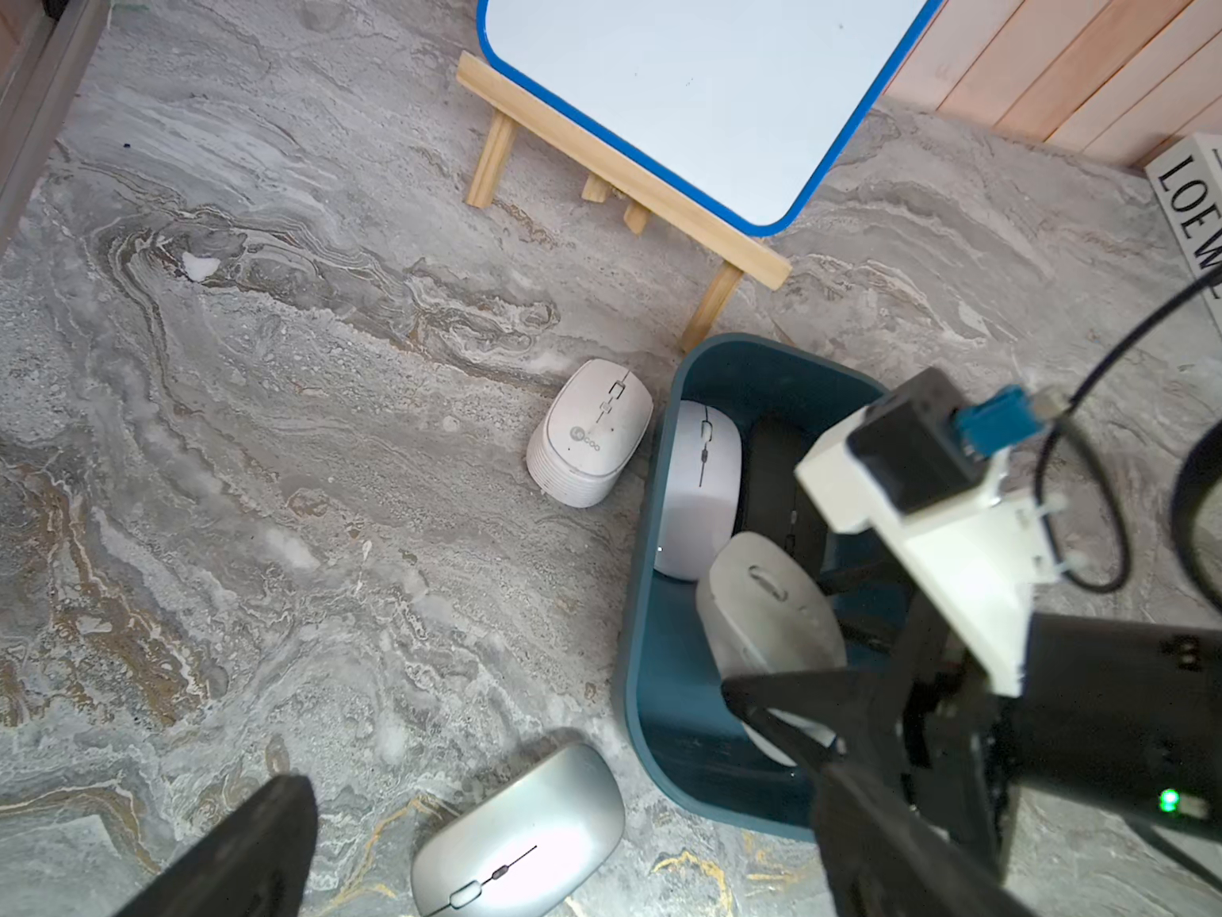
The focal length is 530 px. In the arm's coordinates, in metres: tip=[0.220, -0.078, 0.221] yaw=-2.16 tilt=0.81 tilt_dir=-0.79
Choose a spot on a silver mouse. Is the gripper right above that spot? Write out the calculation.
Silver mouse: pixel (518, 850)
Spot straight below the gripper: (490, 707)
Error right in the picture ≈ 0.015 m
Error up in the picture ≈ -0.061 m
Picture right, in the arm's axes = (cos(yaw), sin(yaw)) = (cos(-2.16), sin(-2.16)) = (-0.556, -0.831)
Picture up, in the arm's axes = (-sin(yaw), cos(yaw)) = (0.831, -0.556)
Move = error right * picture right + error up * picture up = 0.015 * (-0.556, -0.831) + (-0.061) * (0.831, -0.556) = (-0.059, 0.021) m
Goal = tip + move = (0.220, -0.078) + (-0.059, 0.021) = (0.161, -0.057) m
Length of the move = sqrt((-0.059)^2 + 0.021^2) = 0.063 m
Lined up (within 0.02 m)? 0.063 >= 0.02, so no
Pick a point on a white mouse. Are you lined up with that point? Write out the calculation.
White mouse: pixel (702, 484)
Spot straight below the gripper: (490, 707)
Error right in the picture ≈ 0.117 m
Error up in the picture ≈ 0.115 m
Picture right, in the arm's axes = (cos(yaw), sin(yaw)) = (cos(-2.16), sin(-2.16)) = (-0.556, -0.831)
Picture up, in the arm's axes = (-sin(yaw), cos(yaw)) = (0.831, -0.556)
Move = error right * picture right + error up * picture up = 0.117 * (-0.556, -0.831) + 0.115 * (0.831, -0.556) = (0.031, -0.161) m
Goal = tip + move = (0.220, -0.078) + (0.031, -0.161) = (0.251, -0.239) m
Length of the move = sqrt(0.031^2 + (-0.161)^2) = 0.164 m
Lined up (within 0.02 m)? 0.164 >= 0.02, so no
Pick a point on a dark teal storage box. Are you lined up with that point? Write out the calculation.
Dark teal storage box: pixel (745, 374)
Spot straight below the gripper: (490, 707)
Error right in the picture ≈ 0.144 m
Error up in the picture ≈ 0.178 m
Picture right, in the arm's axes = (cos(yaw), sin(yaw)) = (cos(-2.16), sin(-2.16)) = (-0.556, -0.831)
Picture up, in the arm's axes = (-sin(yaw), cos(yaw)) = (0.831, -0.556)
Move = error right * picture right + error up * picture up = 0.144 * (-0.556, -0.831) + 0.178 * (0.831, -0.556) = (0.068, -0.219) m
Goal = tip + move = (0.220, -0.078) + (0.068, -0.219) = (0.288, -0.297) m
Length of the move = sqrt(0.068^2 + (-0.219)^2) = 0.229 m
Lined up (within 0.02 m)? 0.229 >= 0.02, so no
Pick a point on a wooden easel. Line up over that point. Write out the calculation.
Wooden easel: pixel (618, 176)
Spot straight below the gripper: (490, 707)
Error right in the picture ≈ 0.054 m
Error up in the picture ≈ 0.267 m
Picture right, in the arm's axes = (cos(yaw), sin(yaw)) = (cos(-2.16), sin(-2.16)) = (-0.556, -0.831)
Picture up, in the arm's axes = (-sin(yaw), cos(yaw)) = (0.831, -0.556)
Move = error right * picture right + error up * picture up = 0.054 * (-0.556, -0.831) + 0.267 * (0.831, -0.556) = (0.192, -0.193) m
Goal = tip + move = (0.220, -0.078) + (0.192, -0.193) = (0.412, -0.271) m
Length of the move = sqrt(0.192^2 + (-0.193)^2) = 0.272 m
Lined up to begin with (within 0.02 m)? 0.272 >= 0.02, so no
